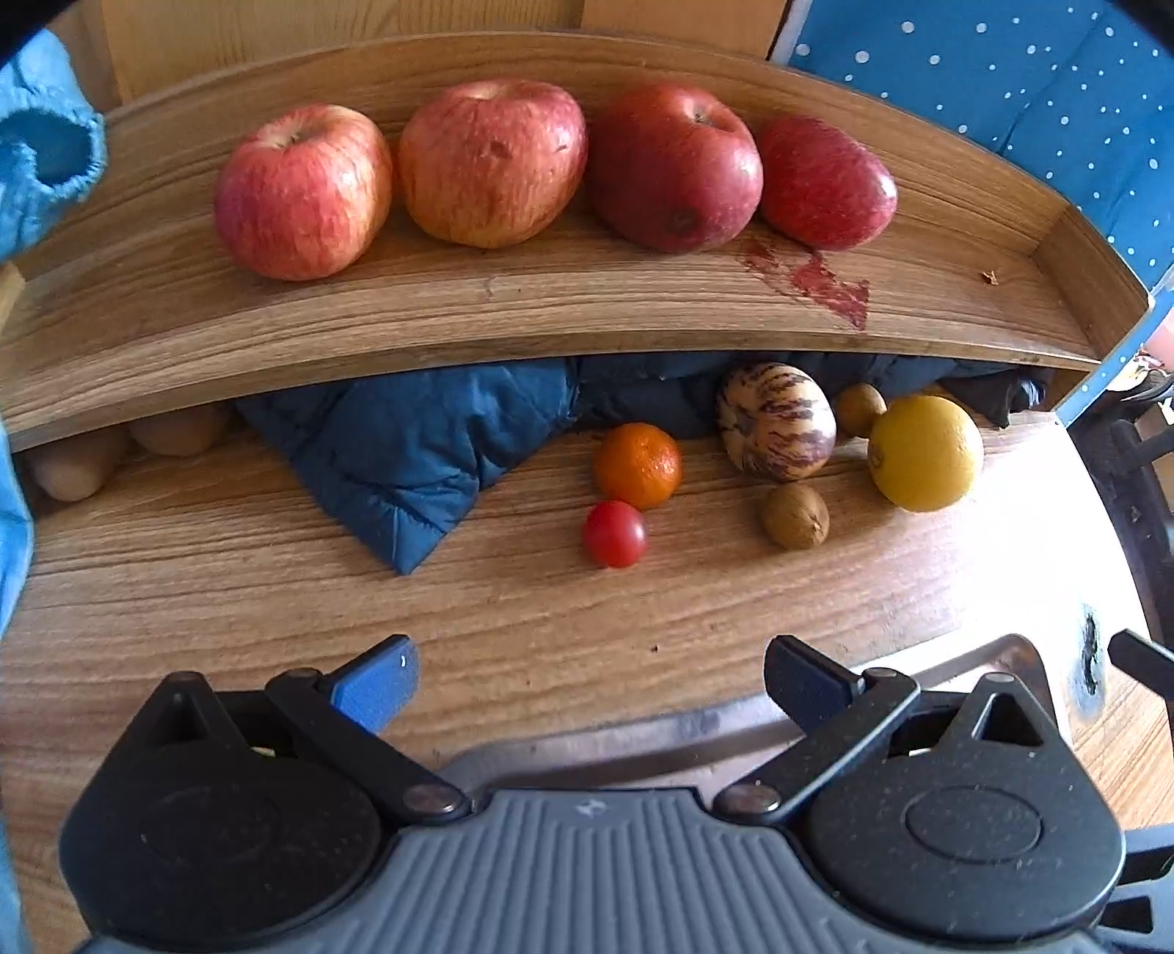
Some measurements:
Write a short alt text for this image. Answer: A gripper faces colorful fruit arranged on and below a curved-looking wooden shelf.
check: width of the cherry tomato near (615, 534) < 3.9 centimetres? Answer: Yep
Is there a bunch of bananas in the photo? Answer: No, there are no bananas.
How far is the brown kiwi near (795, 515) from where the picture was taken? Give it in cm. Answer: 20.2 centimetres
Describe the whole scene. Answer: A gripper with dark jaws reaches over a wooden surface that holds assorted fruit and part of a metal tray. A raised wooden shelf at the back carries a row of red fruit, and dark blue padded fabric pokes out from beneath it. Blue polka-dot fabric is visible in the upper right corner.
